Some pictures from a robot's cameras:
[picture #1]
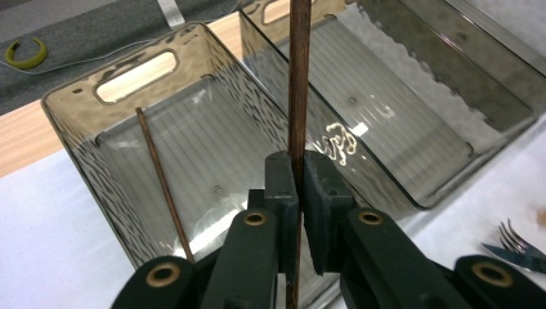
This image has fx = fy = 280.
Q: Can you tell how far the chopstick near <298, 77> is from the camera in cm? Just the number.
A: 8.3
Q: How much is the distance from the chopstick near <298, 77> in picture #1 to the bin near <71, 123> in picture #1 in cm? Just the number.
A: 25.5
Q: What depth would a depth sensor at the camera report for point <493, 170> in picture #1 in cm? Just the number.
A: 30.1
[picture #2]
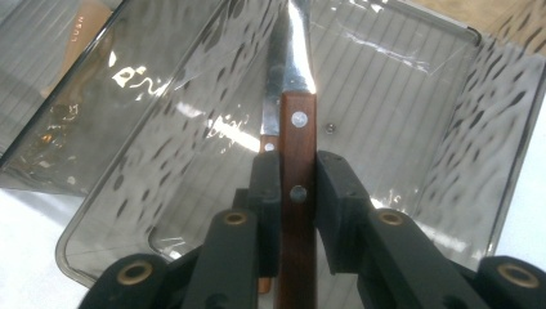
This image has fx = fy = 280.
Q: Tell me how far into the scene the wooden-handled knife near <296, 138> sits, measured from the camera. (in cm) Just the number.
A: 8.8
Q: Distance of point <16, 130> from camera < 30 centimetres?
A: Yes.
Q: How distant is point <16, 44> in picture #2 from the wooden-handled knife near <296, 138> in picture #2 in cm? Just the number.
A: 25.6
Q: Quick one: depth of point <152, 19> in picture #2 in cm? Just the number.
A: 14.1
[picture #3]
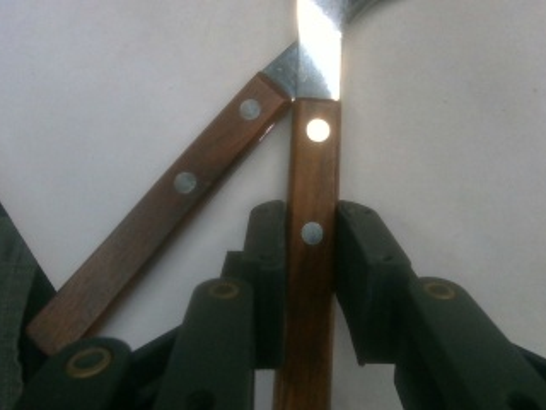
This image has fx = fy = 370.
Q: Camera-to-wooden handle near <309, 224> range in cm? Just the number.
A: 8.9
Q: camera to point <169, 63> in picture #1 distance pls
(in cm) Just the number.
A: 28.6
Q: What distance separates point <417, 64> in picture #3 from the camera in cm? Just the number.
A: 11.1
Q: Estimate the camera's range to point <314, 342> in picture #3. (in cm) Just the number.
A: 8.7
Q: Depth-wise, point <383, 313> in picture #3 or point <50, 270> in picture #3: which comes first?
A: point <383, 313> in picture #3
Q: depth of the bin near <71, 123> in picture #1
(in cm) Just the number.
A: 25.3
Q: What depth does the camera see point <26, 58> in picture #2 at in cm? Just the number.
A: 21.3
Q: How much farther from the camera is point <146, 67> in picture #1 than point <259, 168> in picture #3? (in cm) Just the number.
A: 15.9
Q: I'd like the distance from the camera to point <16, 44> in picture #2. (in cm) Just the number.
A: 21.6
